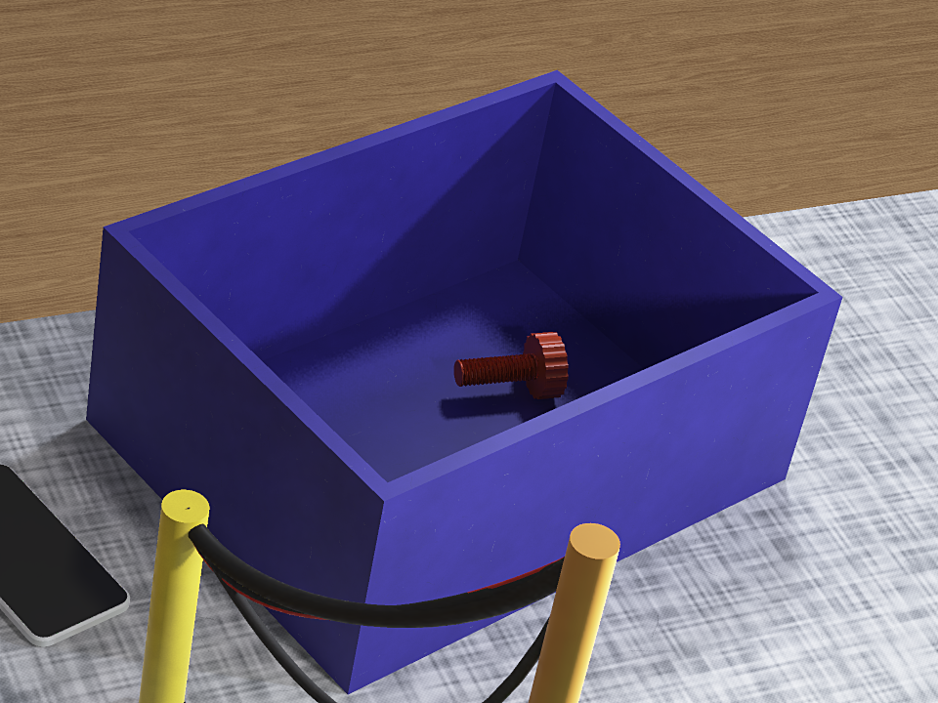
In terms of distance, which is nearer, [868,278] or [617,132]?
[617,132]

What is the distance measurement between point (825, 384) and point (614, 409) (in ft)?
1.172

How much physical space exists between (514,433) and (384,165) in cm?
30.7

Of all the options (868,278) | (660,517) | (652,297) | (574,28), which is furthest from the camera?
(574,28)

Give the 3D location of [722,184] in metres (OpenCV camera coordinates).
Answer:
(0.320, -0.211, 3.402)

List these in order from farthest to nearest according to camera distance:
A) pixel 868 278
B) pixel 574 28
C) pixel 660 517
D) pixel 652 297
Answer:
pixel 574 28
pixel 868 278
pixel 652 297
pixel 660 517

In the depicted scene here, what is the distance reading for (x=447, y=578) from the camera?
1709mm

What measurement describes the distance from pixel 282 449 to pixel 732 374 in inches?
12.48

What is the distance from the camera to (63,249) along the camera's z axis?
10.156ft

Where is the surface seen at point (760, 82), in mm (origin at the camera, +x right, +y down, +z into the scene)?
(389, -359, 3595)

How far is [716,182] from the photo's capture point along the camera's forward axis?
340.3 cm

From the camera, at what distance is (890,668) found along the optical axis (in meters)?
1.810

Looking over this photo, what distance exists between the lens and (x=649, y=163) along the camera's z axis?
1.927 metres

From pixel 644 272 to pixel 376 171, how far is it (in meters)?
0.216

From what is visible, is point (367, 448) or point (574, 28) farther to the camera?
point (574, 28)

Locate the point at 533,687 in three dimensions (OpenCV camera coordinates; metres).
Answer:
(0.030, 0.157, 1.262)

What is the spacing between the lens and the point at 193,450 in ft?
5.798

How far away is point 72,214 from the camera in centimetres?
314.8

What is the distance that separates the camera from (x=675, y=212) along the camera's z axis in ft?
6.304

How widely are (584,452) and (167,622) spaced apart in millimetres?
324

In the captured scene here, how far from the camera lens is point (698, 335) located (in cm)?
194.6

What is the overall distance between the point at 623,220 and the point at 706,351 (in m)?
0.229

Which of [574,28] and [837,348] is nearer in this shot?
[837,348]
